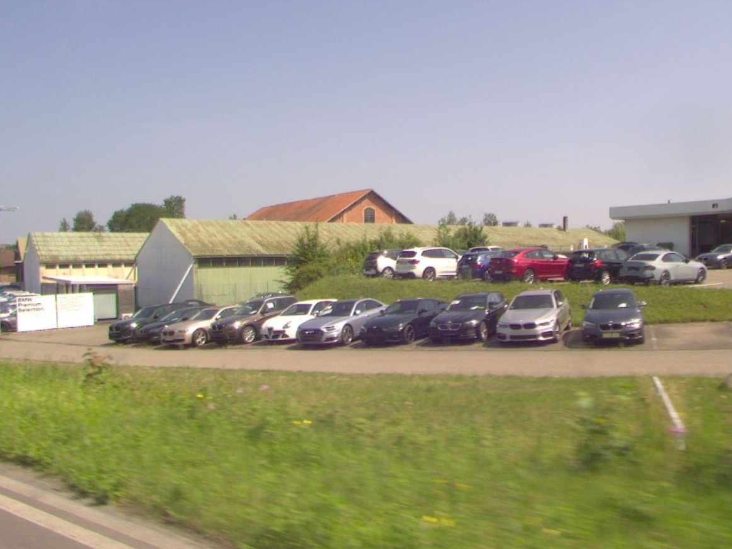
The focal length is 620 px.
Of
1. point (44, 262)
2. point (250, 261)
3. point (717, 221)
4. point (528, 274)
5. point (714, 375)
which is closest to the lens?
point (714, 375)

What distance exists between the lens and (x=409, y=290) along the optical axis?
28.3 metres

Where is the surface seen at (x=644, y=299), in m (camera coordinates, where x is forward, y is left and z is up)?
(22.08, -10.40, -0.90)

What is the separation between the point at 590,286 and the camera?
24.2m

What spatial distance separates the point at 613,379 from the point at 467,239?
112ft

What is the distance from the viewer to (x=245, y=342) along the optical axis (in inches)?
1005

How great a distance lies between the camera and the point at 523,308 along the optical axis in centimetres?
2087

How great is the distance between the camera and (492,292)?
26.0 m

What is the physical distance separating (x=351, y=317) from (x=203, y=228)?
33444 millimetres

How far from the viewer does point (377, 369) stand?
52.7 ft

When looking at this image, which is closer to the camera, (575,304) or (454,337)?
(454,337)

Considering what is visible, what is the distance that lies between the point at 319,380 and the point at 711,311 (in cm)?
1434

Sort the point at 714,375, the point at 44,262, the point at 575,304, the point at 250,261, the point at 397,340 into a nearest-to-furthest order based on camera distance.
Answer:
the point at 714,375 → the point at 397,340 → the point at 575,304 → the point at 250,261 → the point at 44,262

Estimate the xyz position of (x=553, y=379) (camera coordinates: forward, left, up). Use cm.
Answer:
(1264, -394, -212)

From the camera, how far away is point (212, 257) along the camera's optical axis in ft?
156

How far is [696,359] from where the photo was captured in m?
14.0

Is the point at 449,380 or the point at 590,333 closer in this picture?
the point at 449,380

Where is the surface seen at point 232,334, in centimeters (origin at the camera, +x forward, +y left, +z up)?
(2523, 523, -229)

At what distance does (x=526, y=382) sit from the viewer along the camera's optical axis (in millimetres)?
12494

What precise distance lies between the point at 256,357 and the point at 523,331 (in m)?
8.75

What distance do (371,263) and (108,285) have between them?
76.7 feet

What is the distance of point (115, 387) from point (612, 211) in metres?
62.0
